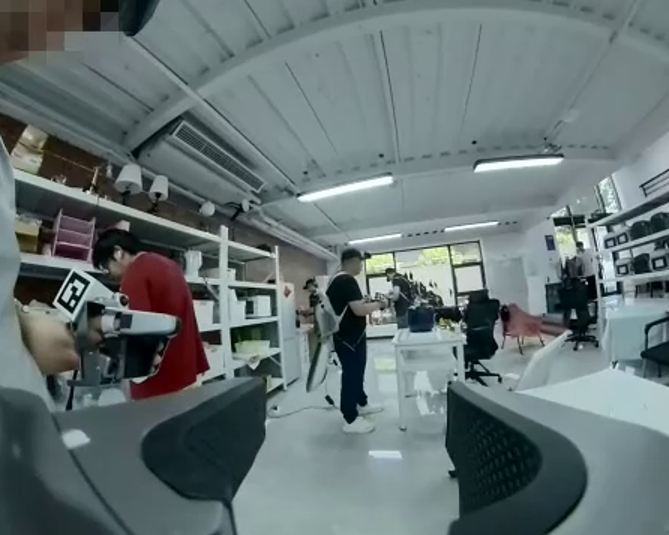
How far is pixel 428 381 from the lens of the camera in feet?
8.63

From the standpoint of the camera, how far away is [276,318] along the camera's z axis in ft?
9.81

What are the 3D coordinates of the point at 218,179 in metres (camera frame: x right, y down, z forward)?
(-1.345, -1.016, 2.389)

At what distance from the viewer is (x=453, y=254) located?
194.30 inches

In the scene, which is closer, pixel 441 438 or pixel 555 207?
pixel 441 438

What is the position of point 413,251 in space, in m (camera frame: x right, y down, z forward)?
(1.849, -0.397, 5.111)

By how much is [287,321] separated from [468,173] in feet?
11.83

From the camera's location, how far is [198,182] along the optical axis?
2.39m

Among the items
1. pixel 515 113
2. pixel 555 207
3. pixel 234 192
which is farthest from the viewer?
pixel 555 207

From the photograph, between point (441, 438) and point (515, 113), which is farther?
point (515, 113)

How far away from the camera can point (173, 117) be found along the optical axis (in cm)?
148.4

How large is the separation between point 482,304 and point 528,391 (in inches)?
81.41

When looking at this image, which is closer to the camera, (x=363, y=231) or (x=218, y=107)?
(x=218, y=107)

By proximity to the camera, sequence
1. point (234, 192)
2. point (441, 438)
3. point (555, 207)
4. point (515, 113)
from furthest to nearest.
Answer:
point (555, 207), point (234, 192), point (515, 113), point (441, 438)

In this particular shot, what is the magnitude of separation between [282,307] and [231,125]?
240.0cm

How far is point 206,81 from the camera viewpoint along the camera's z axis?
1266 mm

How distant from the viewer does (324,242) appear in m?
5.56

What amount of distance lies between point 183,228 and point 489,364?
4181mm

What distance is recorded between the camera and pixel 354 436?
1.66m

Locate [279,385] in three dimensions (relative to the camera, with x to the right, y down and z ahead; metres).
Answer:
(-0.814, 1.713, 3.030)

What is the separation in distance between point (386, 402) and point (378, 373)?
1004 millimetres

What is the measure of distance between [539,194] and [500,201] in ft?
2.85

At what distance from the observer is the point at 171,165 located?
1.99 metres
